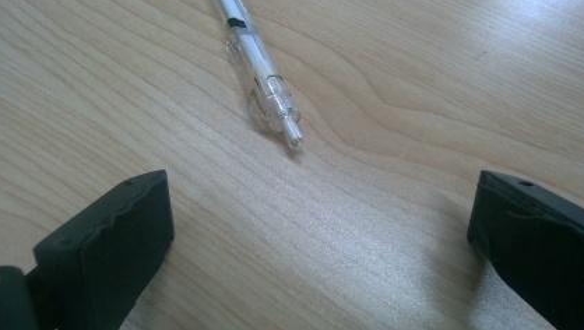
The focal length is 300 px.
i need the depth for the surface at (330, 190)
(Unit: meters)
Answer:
The camera is 0.104 meters from the surface at (330, 190).
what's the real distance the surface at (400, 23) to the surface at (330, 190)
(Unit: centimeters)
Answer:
About 9.0 centimeters.
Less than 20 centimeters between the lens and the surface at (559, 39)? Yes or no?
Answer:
Yes.
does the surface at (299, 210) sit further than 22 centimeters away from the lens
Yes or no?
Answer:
No.
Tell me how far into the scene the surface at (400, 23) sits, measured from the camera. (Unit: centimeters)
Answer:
That's 13.9 centimeters.
